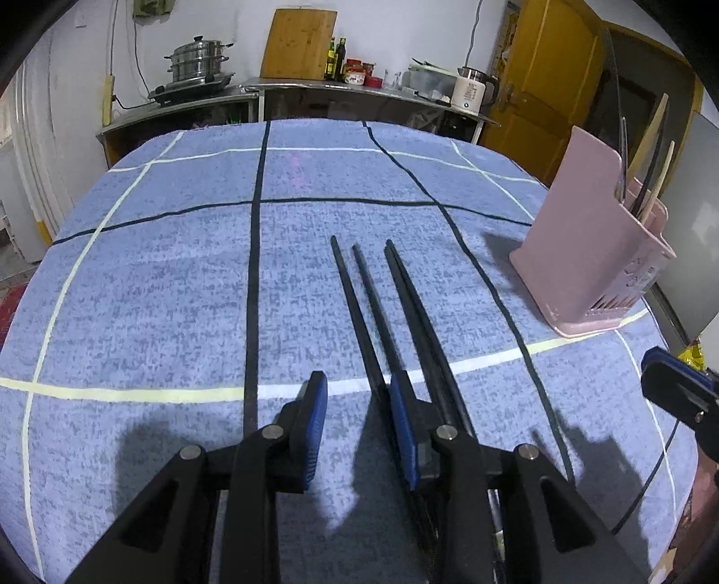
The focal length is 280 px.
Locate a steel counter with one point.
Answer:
(299, 82)

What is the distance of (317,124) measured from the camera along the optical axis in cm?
38.0

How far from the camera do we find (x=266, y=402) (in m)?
0.116

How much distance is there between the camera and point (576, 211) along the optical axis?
14.4cm

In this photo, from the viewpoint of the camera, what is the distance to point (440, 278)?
18.6cm

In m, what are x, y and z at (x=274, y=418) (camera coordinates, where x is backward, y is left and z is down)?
(-0.112, 0.036, 0.049)

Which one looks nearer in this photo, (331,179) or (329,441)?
(329,441)

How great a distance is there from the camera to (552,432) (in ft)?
0.397

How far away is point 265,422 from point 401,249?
0.148m

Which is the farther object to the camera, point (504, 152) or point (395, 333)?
point (504, 152)

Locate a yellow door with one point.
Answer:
(544,90)

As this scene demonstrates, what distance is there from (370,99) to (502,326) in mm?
1492

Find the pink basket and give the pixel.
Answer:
(593, 270)

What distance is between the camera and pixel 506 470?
62 millimetres

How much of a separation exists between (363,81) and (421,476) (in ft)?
5.031

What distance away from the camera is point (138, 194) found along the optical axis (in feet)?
0.675

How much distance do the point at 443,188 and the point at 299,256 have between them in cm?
20.4

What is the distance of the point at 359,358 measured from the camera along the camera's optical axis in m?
0.139

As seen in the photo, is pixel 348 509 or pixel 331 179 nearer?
pixel 348 509

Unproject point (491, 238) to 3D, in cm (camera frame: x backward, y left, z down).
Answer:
(-23.4, -12.9, -6.7)

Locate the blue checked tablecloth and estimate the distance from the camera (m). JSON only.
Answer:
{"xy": [157, 292], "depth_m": 0.140}
